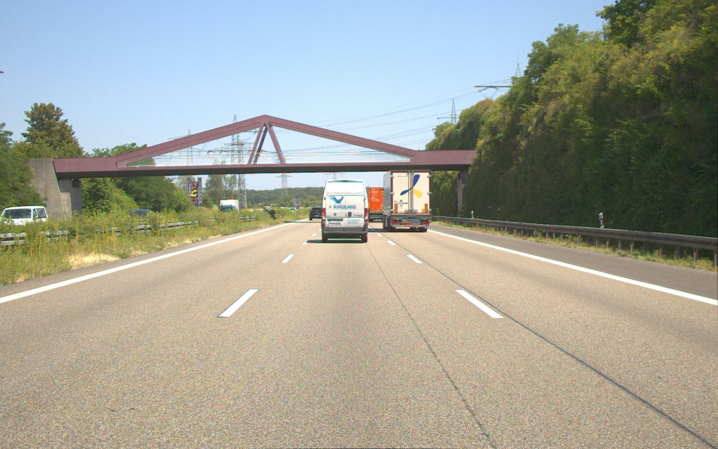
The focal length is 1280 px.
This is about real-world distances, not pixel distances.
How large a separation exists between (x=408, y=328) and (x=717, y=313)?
528 centimetres

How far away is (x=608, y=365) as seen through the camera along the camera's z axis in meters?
12.5

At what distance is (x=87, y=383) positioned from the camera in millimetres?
10866

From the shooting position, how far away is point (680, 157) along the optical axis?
1892 inches

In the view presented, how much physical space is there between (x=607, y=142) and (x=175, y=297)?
45.3 metres

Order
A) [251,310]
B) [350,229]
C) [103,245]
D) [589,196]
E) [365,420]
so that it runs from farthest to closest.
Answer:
[589,196]
[350,229]
[103,245]
[251,310]
[365,420]

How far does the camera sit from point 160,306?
760 inches

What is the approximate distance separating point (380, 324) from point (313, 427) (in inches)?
302

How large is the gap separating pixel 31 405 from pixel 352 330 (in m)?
6.42

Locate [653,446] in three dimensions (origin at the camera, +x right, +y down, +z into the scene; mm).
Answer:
(1907, 1446, 8242)

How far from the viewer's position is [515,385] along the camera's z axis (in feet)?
35.5

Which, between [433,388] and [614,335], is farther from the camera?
[614,335]

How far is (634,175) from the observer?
56006 mm

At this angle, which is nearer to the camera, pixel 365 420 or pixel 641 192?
pixel 365 420

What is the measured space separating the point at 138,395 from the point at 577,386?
3711 millimetres

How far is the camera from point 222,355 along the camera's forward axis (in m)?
13.0

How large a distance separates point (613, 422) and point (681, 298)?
42.0ft

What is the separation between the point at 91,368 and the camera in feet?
39.0

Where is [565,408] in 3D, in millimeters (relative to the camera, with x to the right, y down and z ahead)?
(1591, 1424, 9742)

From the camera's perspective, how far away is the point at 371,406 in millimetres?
9868

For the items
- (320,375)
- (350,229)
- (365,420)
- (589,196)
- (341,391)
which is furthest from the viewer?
(589,196)

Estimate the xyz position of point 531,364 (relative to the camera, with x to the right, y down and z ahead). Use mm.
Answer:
(1699, 1397, 12479)

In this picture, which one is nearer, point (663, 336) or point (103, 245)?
point (663, 336)
